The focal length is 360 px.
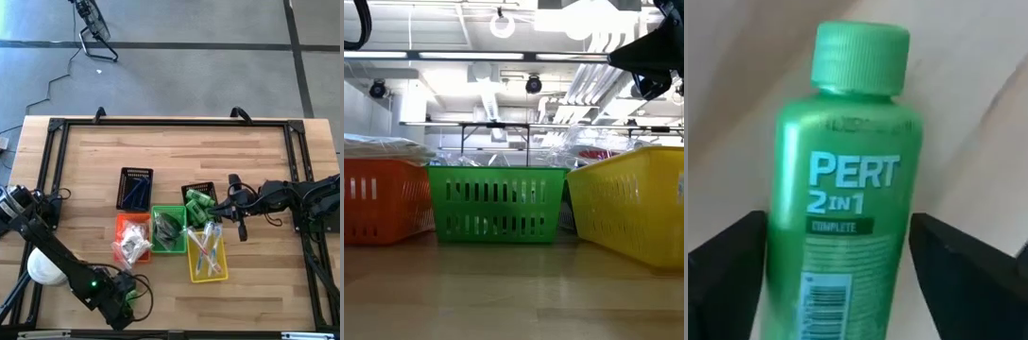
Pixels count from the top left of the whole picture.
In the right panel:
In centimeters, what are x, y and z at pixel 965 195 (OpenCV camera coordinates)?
(3.9, 0.9, 14.1)

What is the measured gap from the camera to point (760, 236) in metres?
0.091

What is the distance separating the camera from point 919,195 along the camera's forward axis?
13.3 centimetres

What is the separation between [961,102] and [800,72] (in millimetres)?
57

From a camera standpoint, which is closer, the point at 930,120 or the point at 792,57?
the point at 792,57

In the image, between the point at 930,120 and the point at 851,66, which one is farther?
the point at 930,120

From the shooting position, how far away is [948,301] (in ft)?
0.279

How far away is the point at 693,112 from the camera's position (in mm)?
96

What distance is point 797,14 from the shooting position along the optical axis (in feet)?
0.326

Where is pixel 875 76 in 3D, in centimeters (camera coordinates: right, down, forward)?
(0.4, -2.1, 8.5)

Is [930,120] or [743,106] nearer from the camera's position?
[743,106]

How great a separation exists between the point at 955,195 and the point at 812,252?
0.233 feet

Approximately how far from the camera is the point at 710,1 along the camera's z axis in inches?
3.54

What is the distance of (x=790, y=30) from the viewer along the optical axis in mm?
100

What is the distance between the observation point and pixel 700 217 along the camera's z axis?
4.15 inches

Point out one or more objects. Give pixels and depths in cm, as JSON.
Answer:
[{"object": "green bottle", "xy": [842, 209], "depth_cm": 8.4}]

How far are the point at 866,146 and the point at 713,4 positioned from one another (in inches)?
2.19

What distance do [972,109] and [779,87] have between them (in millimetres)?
68
